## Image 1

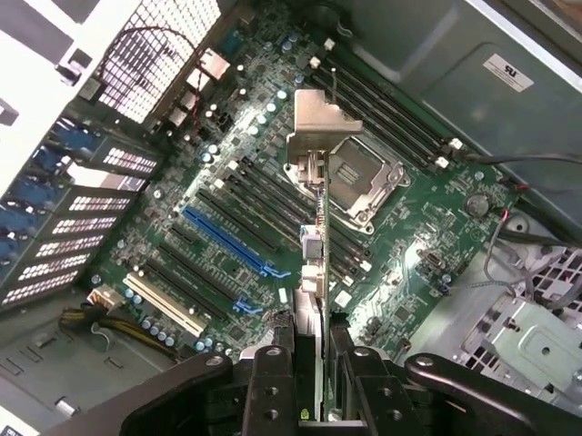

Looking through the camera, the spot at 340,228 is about 0.33 m away.
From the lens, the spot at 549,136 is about 0.25 m away.
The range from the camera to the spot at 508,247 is 0.35 m.
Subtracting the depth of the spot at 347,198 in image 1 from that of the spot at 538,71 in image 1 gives -0.13 m.
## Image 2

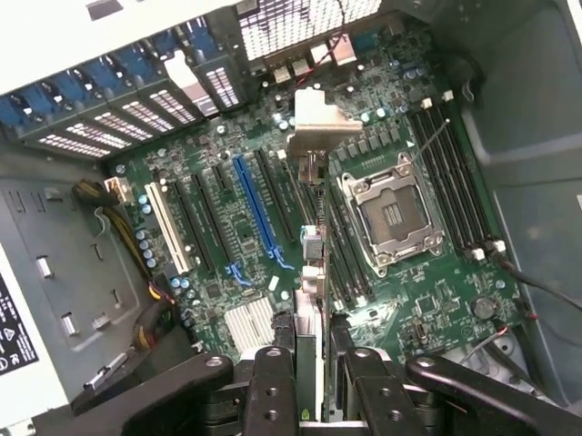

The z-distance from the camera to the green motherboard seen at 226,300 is 0.34 m.
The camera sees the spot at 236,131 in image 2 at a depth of 0.33 m.
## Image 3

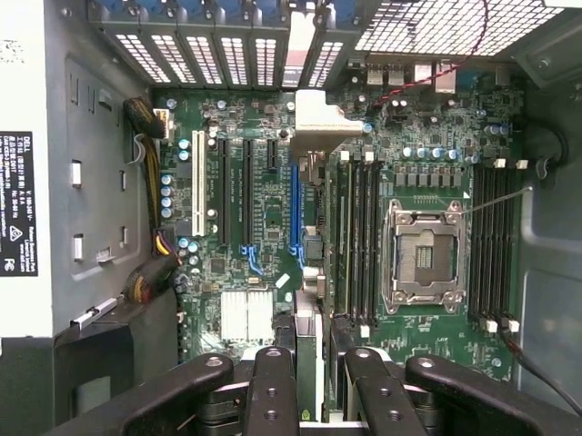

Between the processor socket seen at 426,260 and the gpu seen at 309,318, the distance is 0.21 m.
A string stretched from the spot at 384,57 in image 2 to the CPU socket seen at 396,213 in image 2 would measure 0.14 m.
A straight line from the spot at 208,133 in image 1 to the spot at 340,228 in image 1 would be 0.15 m long.
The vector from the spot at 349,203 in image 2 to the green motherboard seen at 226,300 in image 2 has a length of 0.15 m.
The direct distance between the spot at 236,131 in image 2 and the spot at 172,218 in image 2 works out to 0.10 m.
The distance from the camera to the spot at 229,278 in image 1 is 0.34 m.
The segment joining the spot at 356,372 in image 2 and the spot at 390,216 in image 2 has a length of 0.25 m.
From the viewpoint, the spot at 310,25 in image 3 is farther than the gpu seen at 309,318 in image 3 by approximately 0.06 m.
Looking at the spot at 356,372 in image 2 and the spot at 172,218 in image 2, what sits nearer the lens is the spot at 356,372 in image 2.
